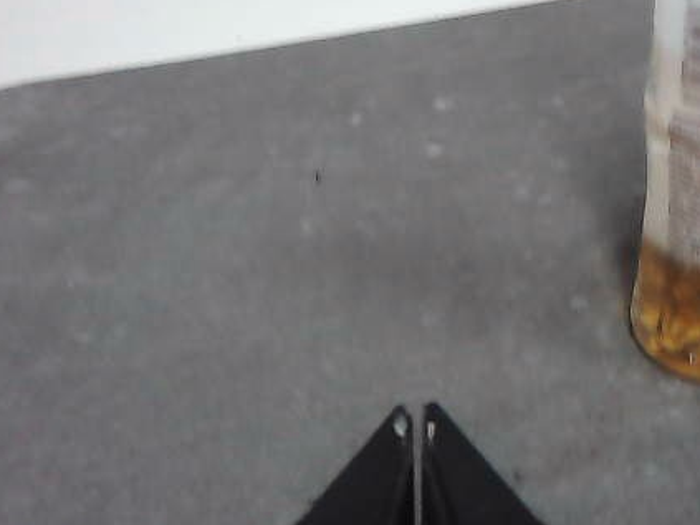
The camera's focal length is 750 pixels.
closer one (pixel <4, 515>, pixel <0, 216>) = Pixel <4, 515>
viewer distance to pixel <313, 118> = 0.547 m
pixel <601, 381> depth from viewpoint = 0.290 m
